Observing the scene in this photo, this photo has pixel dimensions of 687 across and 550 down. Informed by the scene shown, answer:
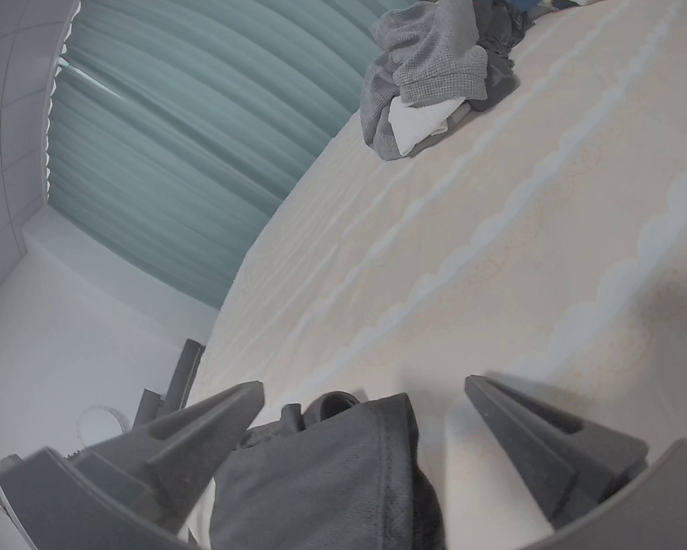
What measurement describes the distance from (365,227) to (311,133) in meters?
1.358

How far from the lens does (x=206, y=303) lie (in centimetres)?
239.4

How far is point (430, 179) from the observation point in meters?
0.192

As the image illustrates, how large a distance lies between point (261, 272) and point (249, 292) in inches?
3.00

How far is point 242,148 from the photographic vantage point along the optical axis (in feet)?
4.402

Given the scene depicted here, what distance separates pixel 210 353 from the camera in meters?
0.827

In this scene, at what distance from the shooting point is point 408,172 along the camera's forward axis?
23.4 cm

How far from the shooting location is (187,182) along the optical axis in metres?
1.468

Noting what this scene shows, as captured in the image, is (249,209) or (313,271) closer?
(313,271)

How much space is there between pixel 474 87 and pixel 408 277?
0.182m

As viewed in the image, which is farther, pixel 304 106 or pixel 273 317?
pixel 304 106

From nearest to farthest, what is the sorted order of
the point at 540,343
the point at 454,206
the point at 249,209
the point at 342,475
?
the point at 540,343 → the point at 342,475 → the point at 454,206 → the point at 249,209

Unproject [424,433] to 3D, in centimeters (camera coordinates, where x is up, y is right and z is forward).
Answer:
(-7.9, 3.9, 9.6)

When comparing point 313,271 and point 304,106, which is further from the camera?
point 304,106

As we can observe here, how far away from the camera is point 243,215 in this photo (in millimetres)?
1686

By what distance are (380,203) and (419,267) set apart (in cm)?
12.3

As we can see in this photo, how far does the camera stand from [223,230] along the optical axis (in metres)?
1.780

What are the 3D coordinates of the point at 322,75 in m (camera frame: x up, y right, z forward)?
(1.140, -0.140, 1.057)

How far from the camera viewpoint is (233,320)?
0.687 meters

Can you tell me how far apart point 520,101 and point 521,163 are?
87 millimetres

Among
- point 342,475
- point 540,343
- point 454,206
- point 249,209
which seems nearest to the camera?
point 540,343

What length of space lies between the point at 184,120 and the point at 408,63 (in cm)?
171.1

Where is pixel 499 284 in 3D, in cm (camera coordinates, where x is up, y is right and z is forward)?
(-0.5, 7.9, 10.2)
